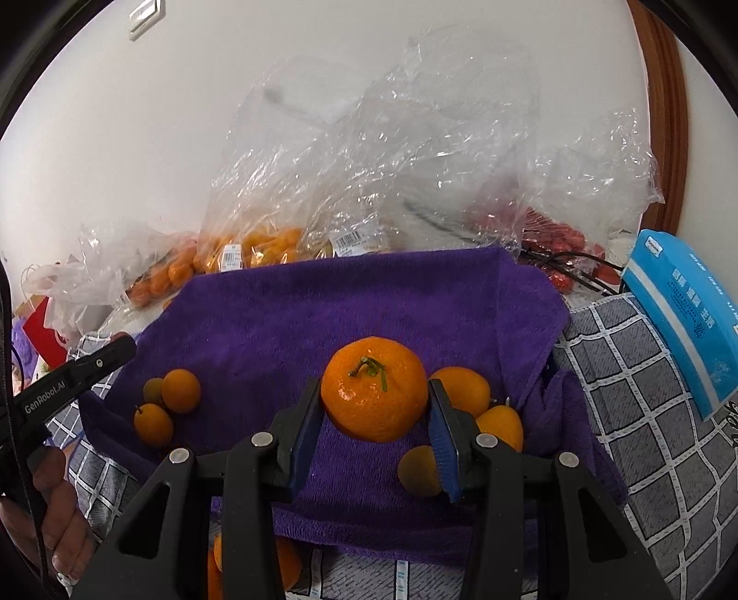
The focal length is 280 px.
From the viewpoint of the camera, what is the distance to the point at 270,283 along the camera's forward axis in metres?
0.256

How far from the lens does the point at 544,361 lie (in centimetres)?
13.4

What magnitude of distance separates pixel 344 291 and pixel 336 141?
165 mm

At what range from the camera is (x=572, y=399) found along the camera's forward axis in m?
0.111

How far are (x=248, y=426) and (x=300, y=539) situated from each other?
3.75 inches

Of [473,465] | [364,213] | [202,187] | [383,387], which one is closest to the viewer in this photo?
[473,465]

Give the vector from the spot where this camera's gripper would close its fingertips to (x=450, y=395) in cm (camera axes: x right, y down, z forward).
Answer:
(3.7, 0.3, 0.5)

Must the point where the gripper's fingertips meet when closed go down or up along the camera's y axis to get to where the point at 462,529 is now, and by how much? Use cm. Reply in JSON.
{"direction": "down", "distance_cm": 4.4}

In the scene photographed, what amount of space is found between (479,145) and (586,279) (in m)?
0.154

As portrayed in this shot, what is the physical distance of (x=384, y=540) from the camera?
82 millimetres

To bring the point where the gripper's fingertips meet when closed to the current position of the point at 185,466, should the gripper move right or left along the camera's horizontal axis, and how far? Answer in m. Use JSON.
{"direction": "left", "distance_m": 0.054}

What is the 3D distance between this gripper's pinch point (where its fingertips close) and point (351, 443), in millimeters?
44

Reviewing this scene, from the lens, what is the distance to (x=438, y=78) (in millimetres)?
148

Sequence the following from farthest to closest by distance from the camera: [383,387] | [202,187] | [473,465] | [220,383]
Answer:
[202,187]
[220,383]
[383,387]
[473,465]

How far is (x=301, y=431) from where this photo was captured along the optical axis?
0.083m

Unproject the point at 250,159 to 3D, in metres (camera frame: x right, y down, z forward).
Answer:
(-0.144, -0.180, 0.272)

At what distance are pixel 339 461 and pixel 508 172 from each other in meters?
0.228

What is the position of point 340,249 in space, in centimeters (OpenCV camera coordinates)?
(-3.3, -6.2, 26.8)

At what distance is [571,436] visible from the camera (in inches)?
3.94

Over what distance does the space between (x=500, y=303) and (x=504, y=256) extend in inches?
1.76

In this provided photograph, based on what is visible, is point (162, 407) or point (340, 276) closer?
point (162, 407)

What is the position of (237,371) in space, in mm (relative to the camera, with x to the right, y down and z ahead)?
(-108, 45, 203)

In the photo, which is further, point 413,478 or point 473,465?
point 413,478

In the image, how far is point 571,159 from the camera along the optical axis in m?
0.254

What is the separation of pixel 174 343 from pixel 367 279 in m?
0.195

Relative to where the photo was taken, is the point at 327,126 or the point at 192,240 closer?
the point at 327,126

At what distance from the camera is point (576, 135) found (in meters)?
0.255
